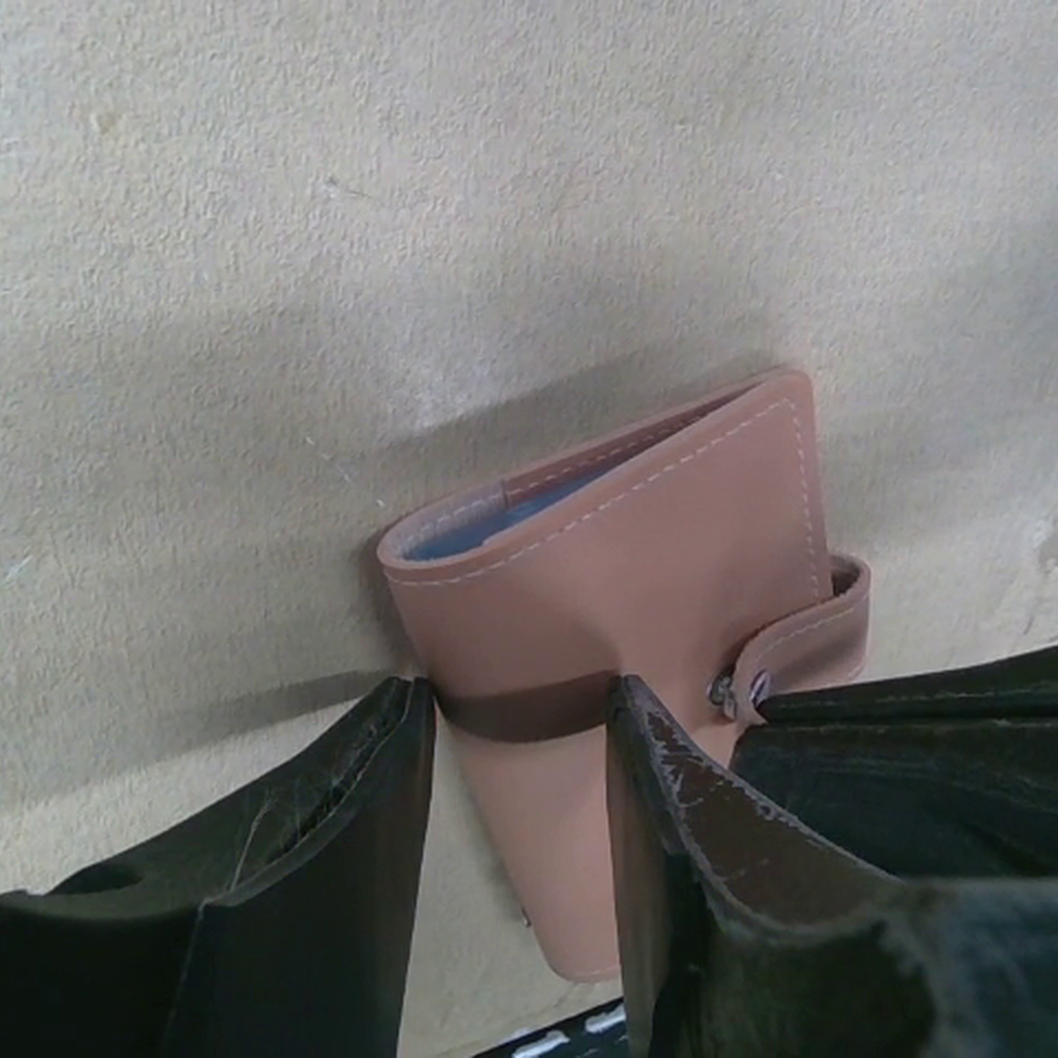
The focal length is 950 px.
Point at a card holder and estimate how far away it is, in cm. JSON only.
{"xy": [633, 560], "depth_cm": 14.3}
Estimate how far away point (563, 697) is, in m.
0.15
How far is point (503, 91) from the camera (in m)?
0.12
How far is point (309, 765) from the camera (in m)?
0.10
